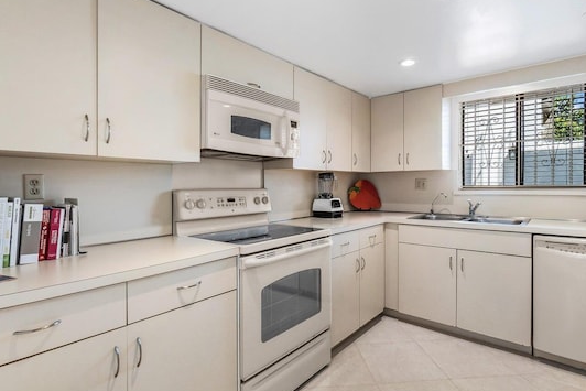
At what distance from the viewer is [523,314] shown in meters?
2.19

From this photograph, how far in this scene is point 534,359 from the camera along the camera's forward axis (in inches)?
85.5

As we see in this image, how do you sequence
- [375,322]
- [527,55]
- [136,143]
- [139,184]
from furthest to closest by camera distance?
1. [375,322]
2. [527,55]
3. [139,184]
4. [136,143]

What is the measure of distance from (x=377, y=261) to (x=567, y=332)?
1.32 m

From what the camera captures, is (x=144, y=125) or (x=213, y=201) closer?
(x=144, y=125)

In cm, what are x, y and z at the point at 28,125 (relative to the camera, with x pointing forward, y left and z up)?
(124, 100, 26)

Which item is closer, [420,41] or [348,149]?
[420,41]

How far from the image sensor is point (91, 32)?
4.60 ft

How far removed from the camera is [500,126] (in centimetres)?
287

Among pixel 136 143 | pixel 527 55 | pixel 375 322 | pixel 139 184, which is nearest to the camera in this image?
pixel 136 143

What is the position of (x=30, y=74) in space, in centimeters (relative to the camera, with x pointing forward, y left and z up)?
(124, 98, 45)

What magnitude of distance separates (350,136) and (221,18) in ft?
5.41

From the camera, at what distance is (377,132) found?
3363 mm

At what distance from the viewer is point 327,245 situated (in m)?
2.08

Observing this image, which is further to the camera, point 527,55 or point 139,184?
point 527,55

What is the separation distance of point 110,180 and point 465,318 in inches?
104

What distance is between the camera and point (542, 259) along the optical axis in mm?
2113

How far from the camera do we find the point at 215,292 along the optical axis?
1470mm

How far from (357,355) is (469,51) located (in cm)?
229

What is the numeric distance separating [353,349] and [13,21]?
2580 millimetres

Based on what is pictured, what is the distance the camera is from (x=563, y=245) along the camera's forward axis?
2.04 metres

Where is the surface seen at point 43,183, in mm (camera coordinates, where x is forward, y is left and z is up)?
(1525, 1160, 55)

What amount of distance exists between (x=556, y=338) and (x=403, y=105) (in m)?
2.24
